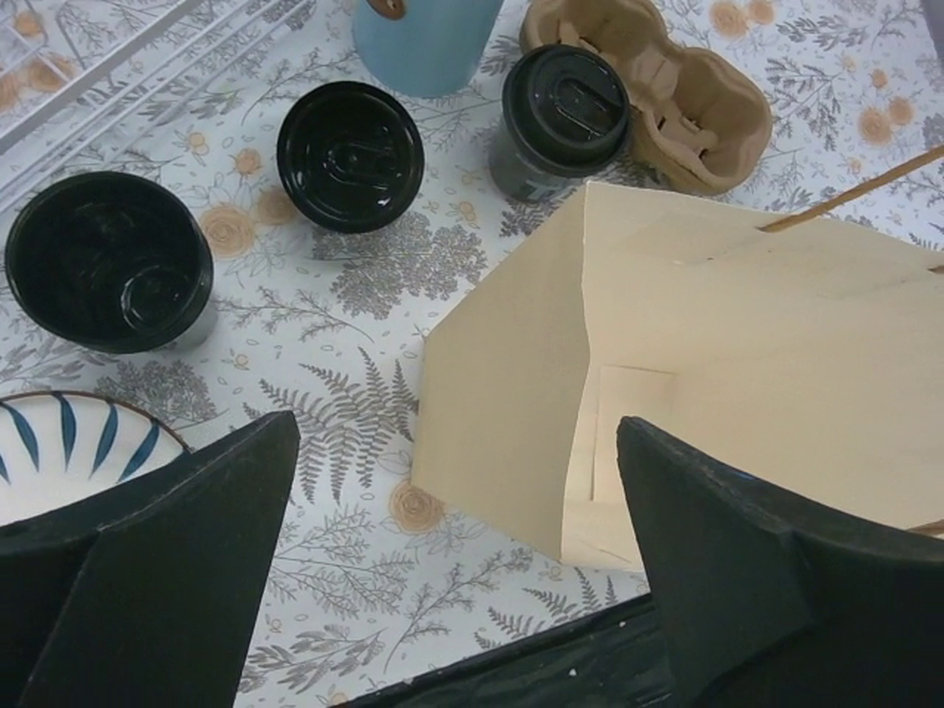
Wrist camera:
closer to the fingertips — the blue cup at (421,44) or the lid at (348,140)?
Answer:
The lid.
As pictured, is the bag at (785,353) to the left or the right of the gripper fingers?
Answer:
Right.
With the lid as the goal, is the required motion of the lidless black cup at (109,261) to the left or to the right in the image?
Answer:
Right.
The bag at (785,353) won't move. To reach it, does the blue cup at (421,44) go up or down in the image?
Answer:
Down.
